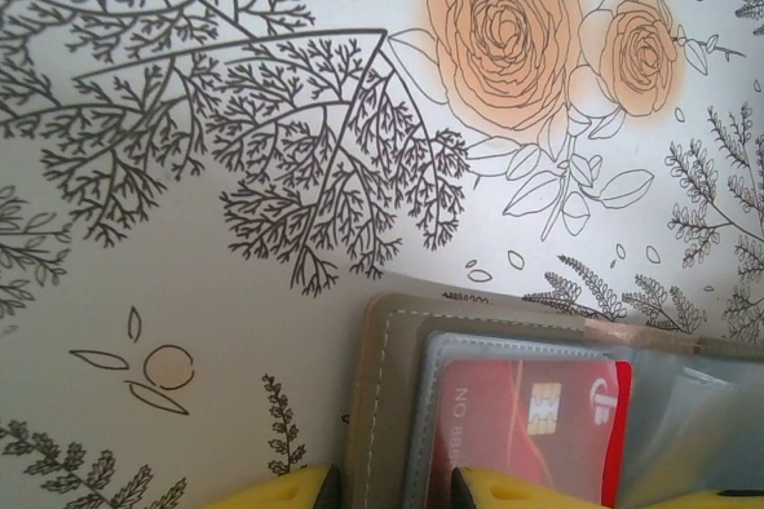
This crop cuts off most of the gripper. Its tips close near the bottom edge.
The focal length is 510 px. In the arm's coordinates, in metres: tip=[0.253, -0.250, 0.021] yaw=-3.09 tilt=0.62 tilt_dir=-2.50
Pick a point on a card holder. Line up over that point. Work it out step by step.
Card holder: pixel (380, 421)
Spot straight below the gripper: (396, 489)
Error right in the picture ≈ -0.003 m
Error up in the picture ≈ 0.014 m
Picture right, in the arm's axes = (cos(yaw), sin(yaw)) = (cos(-3.09), sin(-3.09)) = (-0.999, -0.052)
Picture up, in the arm's axes = (-sin(yaw), cos(yaw)) = (0.052, -0.999)
Move = error right × picture right + error up × picture up = -0.003 × (-0.999, -0.052) + 0.014 × (0.052, -0.999) = (0.004, -0.014) m
Goal = tip + move = (0.253, -0.250) + (0.004, -0.014) = (0.257, -0.264) m
Distance to move = √(0.004² + (-0.014)²) = 0.015 m
Lined up already (within 0.02 m)? 0.015 < 0.02, so yes
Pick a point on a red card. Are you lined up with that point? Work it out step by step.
Red card: pixel (525, 421)
Spot straight below the gripper: (396, 489)
Error right in the picture ≈ 0.028 m
Error up in the picture ≈ 0.009 m
Picture right, in the arm's axes = (cos(yaw), sin(yaw)) = (cos(-3.09), sin(-3.09)) = (-0.999, -0.052)
Picture up, in the arm's axes = (-sin(yaw), cos(yaw)) = (0.052, -0.999)
Move = error right × picture right + error up × picture up = 0.028 × (-0.999, -0.052) + 0.009 × (0.052, -0.999) = (-0.028, -0.010) m
Goal = tip + move = (0.253, -0.250) + (-0.028, -0.010) = (0.225, -0.260) m
Distance to move = √((-0.028)² + (-0.010)²) = 0.030 m
Lined up (within 0.02 m)? 0.030 ≥ 0.02, so no
